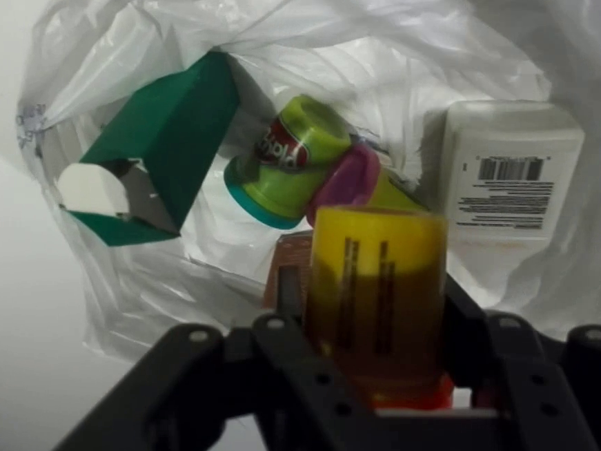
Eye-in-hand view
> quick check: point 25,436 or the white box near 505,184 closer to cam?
The white box near 505,184.
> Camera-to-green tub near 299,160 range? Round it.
0.24 m.
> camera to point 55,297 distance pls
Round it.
0.41 m.
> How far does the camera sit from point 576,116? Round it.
0.24 m.
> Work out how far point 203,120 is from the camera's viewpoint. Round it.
0.22 m.
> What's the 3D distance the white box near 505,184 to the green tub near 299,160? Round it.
0.10 m.
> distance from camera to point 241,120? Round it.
0.28 m.
